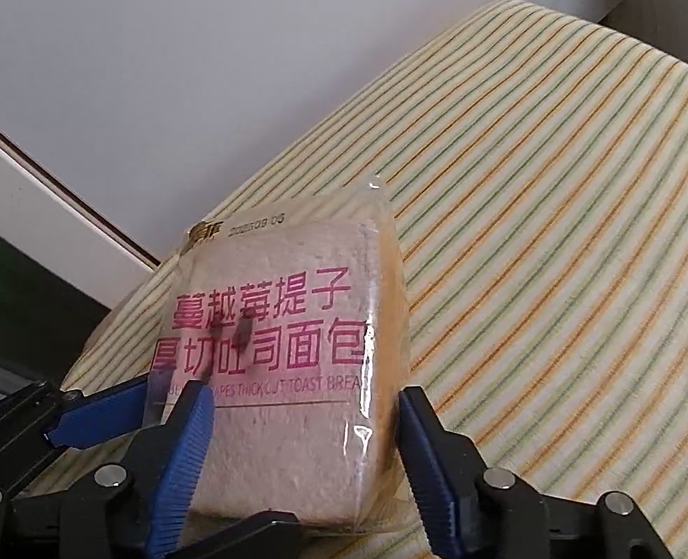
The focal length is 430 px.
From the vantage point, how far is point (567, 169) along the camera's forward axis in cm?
15.9

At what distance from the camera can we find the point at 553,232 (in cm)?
14.8

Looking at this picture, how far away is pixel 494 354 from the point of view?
135 mm

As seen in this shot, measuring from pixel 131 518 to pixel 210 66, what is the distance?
0.685ft

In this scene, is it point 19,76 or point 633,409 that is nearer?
point 633,409

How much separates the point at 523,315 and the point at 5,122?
0.771 feet

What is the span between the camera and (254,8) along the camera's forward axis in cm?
19.0

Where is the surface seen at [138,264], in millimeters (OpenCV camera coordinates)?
(-121, -9, 234)

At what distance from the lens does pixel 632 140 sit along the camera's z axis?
152mm

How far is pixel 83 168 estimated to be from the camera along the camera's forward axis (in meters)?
0.187

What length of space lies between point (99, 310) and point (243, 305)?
172mm

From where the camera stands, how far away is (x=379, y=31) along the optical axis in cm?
24.1

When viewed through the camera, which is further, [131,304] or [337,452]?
[131,304]

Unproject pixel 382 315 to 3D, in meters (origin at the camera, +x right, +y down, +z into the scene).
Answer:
(0.009, 0.008, 0.102)

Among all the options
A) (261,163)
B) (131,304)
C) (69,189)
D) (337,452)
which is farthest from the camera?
(261,163)

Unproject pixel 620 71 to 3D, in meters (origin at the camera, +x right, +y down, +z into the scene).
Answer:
(0.147, -0.107, 0.171)

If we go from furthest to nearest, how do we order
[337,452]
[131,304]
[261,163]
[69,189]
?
1. [261,163]
2. [131,304]
3. [69,189]
4. [337,452]

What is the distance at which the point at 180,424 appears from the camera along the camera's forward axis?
84mm

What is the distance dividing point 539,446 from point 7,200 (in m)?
0.246

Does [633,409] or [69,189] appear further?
[69,189]

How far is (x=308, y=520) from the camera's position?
8.7cm

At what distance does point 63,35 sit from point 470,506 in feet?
0.741

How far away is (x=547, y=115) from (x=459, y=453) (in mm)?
163
